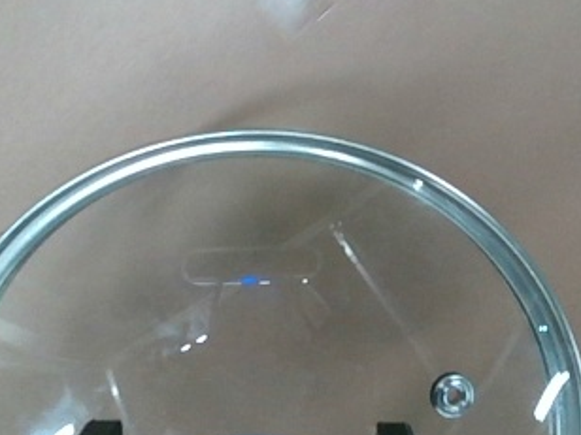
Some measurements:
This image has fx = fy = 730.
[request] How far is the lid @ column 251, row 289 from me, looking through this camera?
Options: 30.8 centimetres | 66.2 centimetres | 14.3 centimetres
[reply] 30.8 centimetres
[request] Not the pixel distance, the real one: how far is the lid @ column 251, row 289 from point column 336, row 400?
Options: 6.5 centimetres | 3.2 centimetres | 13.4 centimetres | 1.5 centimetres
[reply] 6.5 centimetres
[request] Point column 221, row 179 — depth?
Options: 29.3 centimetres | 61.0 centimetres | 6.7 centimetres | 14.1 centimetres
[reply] 29.3 centimetres
